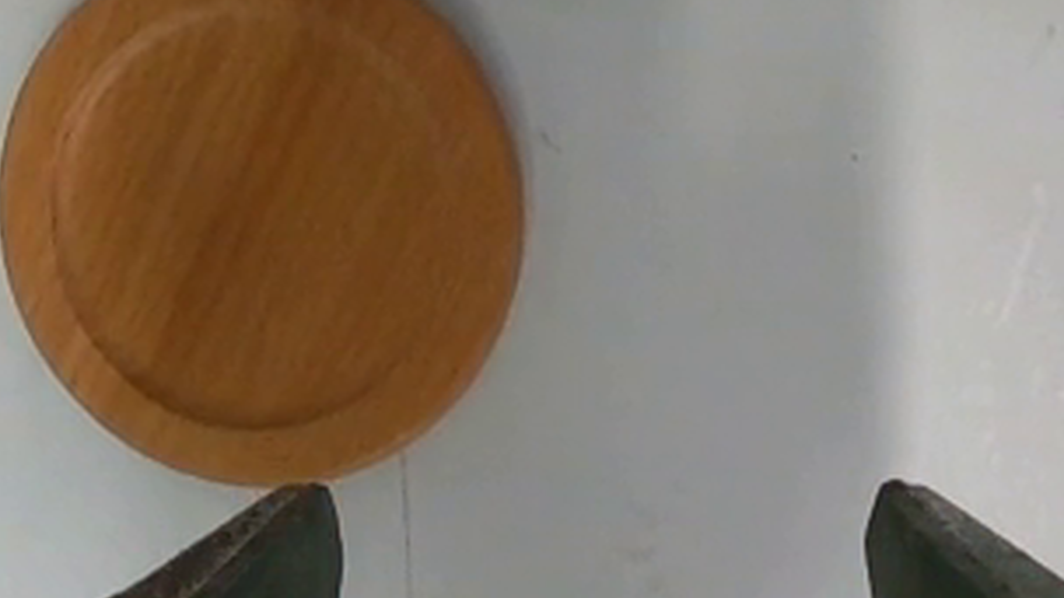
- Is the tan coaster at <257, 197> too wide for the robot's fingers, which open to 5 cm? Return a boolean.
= true
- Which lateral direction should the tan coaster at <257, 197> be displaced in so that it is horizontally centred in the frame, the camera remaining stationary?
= right
